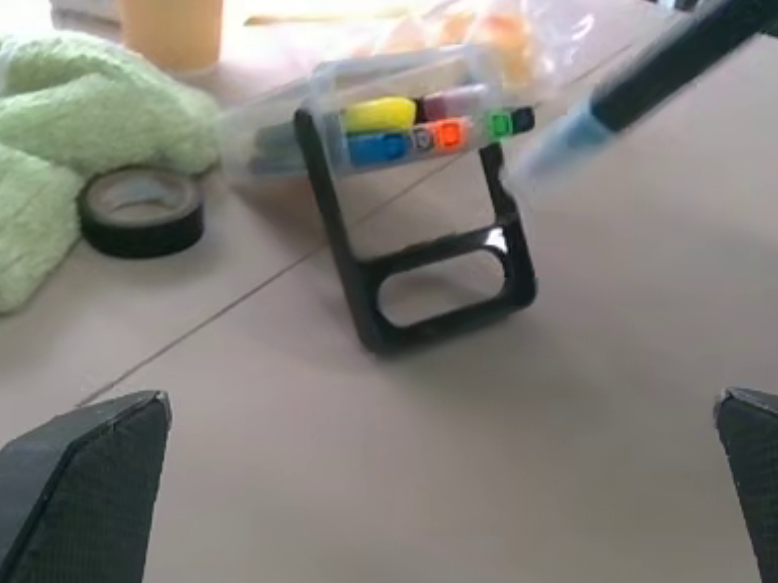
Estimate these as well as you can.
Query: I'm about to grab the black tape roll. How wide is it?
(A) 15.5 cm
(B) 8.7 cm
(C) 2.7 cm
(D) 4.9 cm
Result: D
